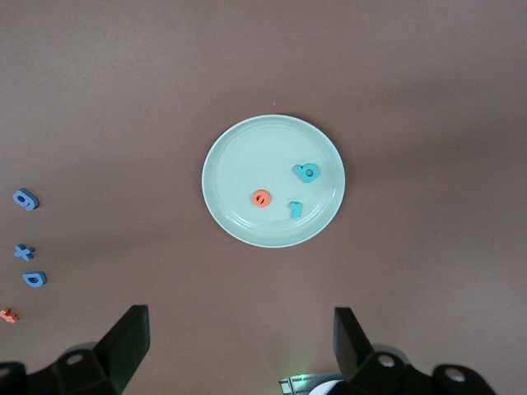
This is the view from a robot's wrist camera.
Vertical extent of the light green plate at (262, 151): 0.8 inches
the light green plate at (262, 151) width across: 7.8 inches
